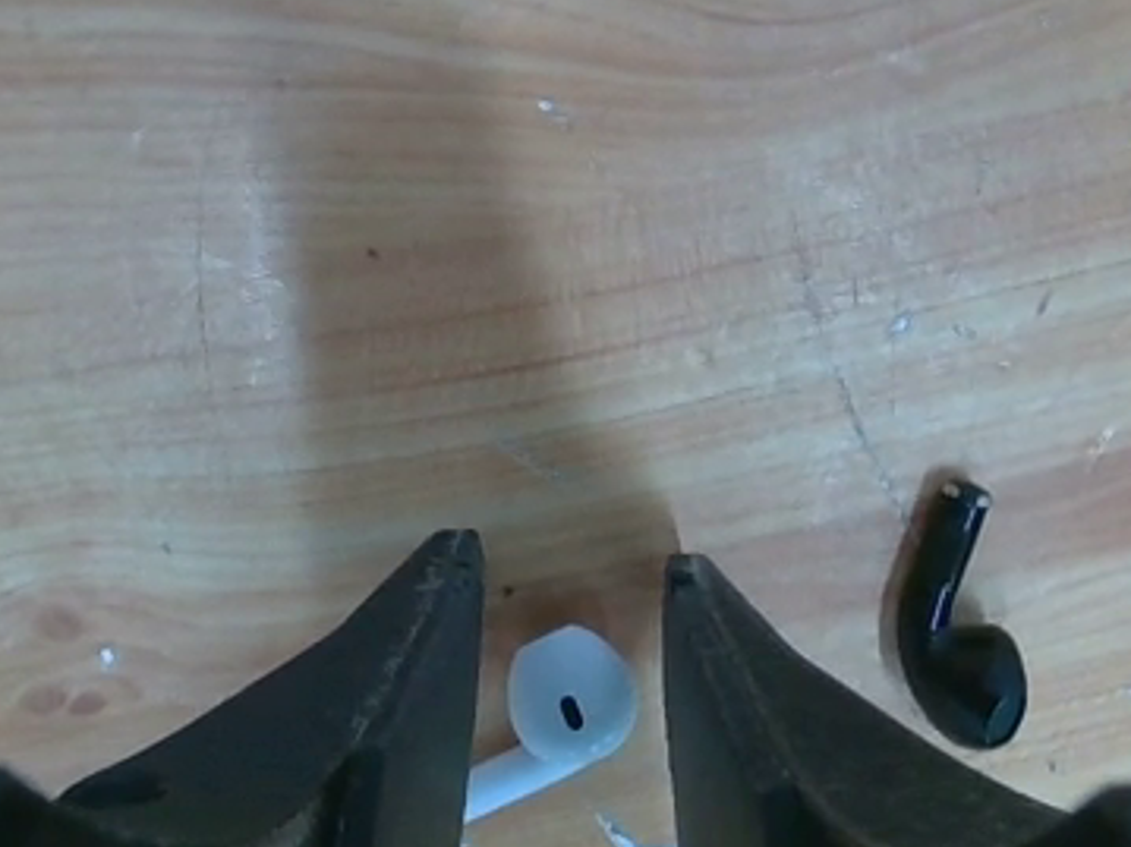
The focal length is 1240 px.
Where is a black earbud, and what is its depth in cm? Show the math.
Location: (965, 669)
Endpoints: (932, 509), (979, 747)
Apparent size = √((979 - 932)² + (747 - 509)²) = 243 px
Physical size ≈ 2.9 cm
Depth = focal length × physical size / apparent size = 1240 × 2.9 / 243 = 14.8 cm
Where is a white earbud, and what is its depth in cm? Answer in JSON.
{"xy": [571, 700], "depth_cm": 15.0}
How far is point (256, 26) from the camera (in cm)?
13.2
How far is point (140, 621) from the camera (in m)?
0.151
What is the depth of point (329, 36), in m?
0.133
